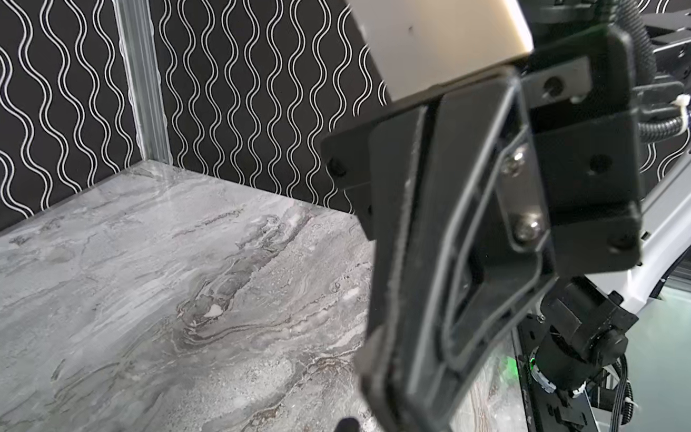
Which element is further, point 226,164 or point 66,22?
point 226,164

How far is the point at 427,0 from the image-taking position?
0.094 m

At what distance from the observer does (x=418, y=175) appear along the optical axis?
90 millimetres

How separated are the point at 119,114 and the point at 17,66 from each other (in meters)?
0.173

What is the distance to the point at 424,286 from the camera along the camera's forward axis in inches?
2.72

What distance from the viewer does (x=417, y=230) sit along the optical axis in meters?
0.078

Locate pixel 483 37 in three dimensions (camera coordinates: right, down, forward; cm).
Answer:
(3.7, -4.4, 9.1)

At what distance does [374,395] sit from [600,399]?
18.70 inches

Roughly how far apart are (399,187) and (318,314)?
1.365 feet

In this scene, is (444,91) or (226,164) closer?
(444,91)

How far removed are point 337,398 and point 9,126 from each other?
568 millimetres

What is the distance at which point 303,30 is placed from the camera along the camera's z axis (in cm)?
61.3

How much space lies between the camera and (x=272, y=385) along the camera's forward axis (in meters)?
0.393

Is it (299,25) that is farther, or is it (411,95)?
(299,25)

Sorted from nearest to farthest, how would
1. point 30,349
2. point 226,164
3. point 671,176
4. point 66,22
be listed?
point 671,176 → point 30,349 → point 66,22 → point 226,164

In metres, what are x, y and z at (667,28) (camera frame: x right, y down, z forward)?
(0.198, -0.108, 0.195)

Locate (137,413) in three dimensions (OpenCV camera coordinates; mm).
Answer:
(-192, 176, 359)

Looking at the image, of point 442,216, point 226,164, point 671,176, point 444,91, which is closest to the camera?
point 442,216

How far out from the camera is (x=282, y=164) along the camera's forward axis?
2.459 feet

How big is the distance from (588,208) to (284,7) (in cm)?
61.6

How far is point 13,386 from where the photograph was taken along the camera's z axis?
1.223ft

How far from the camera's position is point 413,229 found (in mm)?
80

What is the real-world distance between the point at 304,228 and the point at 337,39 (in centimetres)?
29.9
